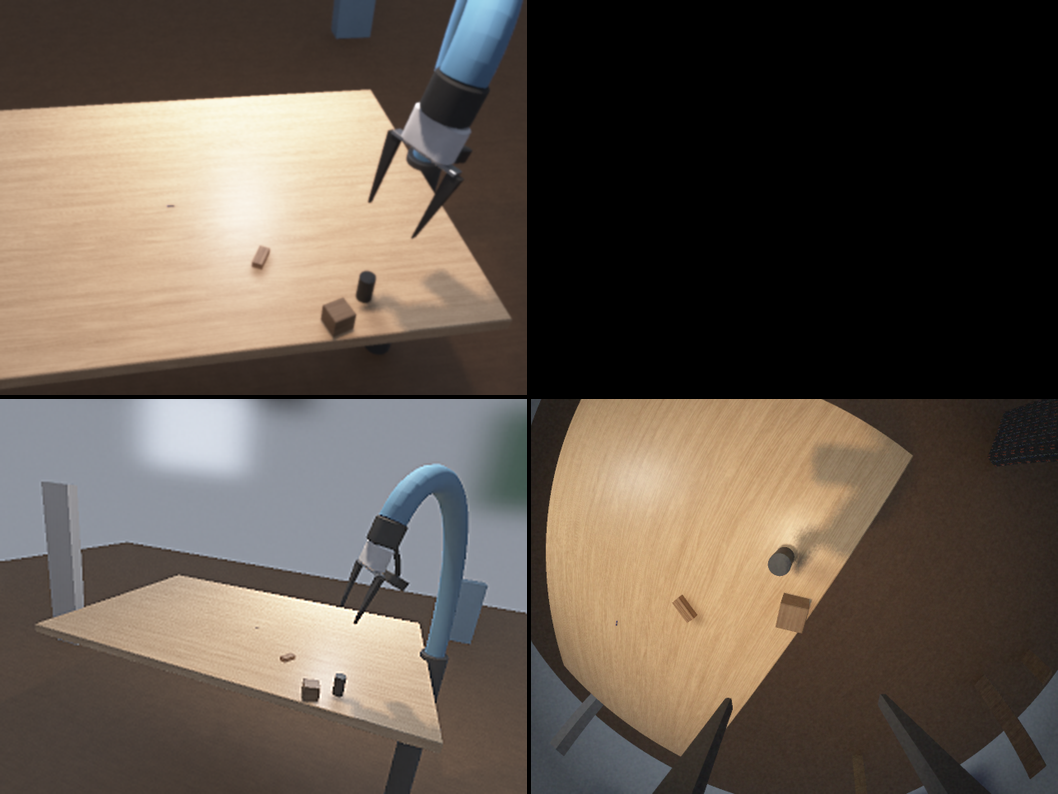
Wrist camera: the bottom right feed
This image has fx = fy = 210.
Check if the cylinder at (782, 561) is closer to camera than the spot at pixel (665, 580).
yep
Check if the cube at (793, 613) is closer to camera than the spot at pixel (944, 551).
yep
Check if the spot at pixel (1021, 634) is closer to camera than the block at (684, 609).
nope
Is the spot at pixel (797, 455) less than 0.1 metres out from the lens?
nope
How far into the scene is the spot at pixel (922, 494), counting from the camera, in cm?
89.1 centimetres
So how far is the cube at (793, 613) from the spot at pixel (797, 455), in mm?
233 millimetres
